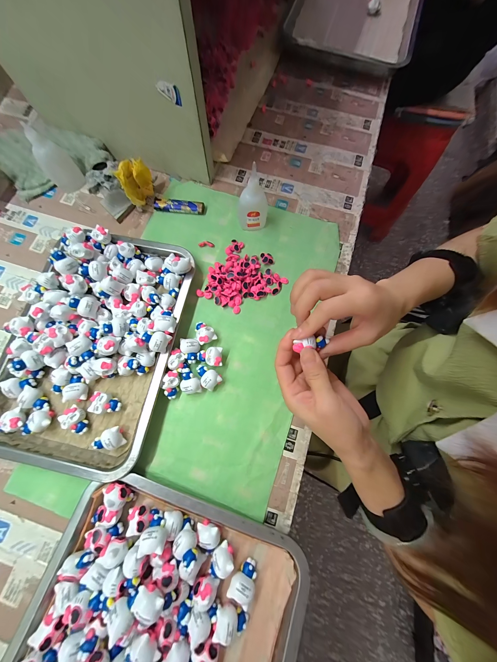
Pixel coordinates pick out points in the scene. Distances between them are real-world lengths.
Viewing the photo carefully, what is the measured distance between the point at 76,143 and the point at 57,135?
4.1 centimetres

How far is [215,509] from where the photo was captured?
24.7 cm

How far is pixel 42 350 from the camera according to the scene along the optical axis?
0.28 metres

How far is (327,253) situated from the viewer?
350mm

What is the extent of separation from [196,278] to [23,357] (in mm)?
236

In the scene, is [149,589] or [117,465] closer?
[149,589]

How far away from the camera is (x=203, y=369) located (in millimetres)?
289

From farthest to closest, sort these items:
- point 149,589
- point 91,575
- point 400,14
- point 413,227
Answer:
point 413,227 → point 400,14 → point 91,575 → point 149,589

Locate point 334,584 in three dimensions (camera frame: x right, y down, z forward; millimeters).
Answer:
(335, 991, 869)

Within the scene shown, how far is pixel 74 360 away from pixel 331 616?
1.30 m

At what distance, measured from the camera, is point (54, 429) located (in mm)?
283

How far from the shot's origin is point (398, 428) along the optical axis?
29.3 centimetres

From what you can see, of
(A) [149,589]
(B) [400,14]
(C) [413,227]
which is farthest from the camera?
(C) [413,227]

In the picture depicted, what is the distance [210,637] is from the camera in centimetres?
22.0

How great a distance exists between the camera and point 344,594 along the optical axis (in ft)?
2.82

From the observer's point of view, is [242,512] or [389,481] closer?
[389,481]

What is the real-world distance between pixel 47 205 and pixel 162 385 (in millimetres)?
373

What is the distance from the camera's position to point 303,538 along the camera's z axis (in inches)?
34.71

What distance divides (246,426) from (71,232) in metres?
0.35

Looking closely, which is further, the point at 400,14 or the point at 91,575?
the point at 400,14

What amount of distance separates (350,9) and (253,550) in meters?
1.10

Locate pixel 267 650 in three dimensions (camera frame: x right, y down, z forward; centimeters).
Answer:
(1.9, 32.6, 22.6)

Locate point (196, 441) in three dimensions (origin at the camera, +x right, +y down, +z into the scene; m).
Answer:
(-0.065, 0.139, 0.278)
